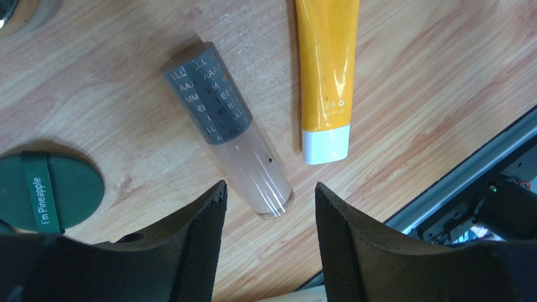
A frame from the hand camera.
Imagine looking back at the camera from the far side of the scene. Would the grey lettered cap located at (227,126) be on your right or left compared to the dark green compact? Left.
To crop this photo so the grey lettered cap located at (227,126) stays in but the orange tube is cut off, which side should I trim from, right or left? Right.
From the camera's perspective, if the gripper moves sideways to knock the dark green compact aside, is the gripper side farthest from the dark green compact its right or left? Right.
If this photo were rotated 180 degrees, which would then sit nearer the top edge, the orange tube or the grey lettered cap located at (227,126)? The grey lettered cap.
